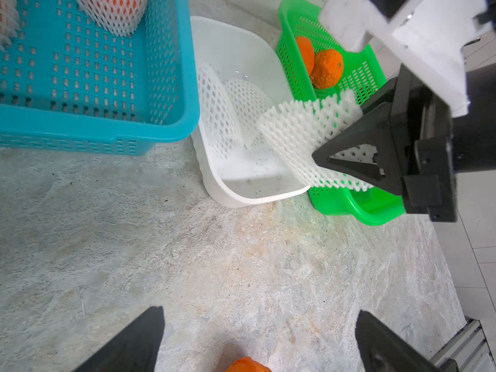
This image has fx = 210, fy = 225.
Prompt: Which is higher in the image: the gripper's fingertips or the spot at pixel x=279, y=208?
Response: The spot at pixel x=279, y=208 is higher in the image.

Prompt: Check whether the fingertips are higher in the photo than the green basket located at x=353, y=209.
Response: No.

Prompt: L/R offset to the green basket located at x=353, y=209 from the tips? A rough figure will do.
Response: About 12 cm to the right.

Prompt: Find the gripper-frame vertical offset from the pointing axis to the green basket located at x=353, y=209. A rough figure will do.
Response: It's 5 cm down in the gripper's frame.

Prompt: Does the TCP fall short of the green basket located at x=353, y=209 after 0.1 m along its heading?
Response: Yes

